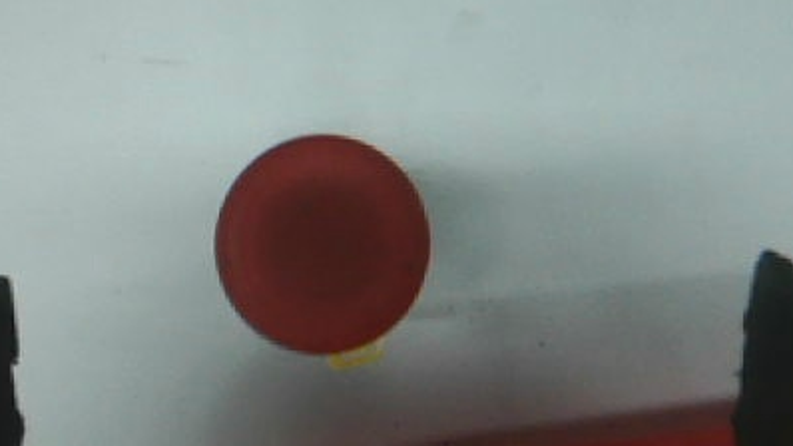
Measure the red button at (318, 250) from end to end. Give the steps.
Actual size ≈ 3.8 cm
Edges: (275, 339), (370, 148)
Apparent size = √((370 - 275)² + (339 - 148)²) = 213 px
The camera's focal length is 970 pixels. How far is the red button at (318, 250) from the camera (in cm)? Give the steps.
Distance from the camera = focal length · actual size / apparent size = 970 · 3.8 / 213 = 17.3 cm
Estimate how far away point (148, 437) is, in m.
0.238
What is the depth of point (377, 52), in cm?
26.2
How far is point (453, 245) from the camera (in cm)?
25.2
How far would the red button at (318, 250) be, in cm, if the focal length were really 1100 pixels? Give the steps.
Distance from the camera = focal length · actual size / apparent size = 1100 · 3.8 / 213 = 19.6 cm
